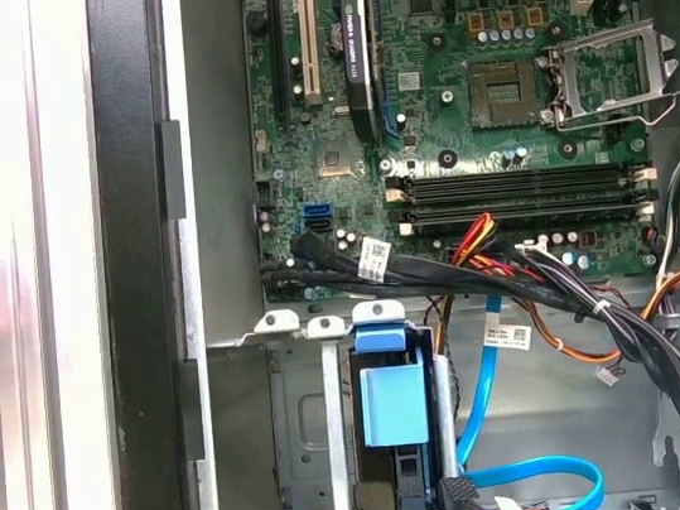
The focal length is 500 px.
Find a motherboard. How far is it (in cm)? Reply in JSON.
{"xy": [405, 123], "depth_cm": 30.5}
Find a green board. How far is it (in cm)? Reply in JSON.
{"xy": [424, 68], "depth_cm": 31.2}
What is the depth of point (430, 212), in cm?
30.2
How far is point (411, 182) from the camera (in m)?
0.299
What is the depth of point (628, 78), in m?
0.305
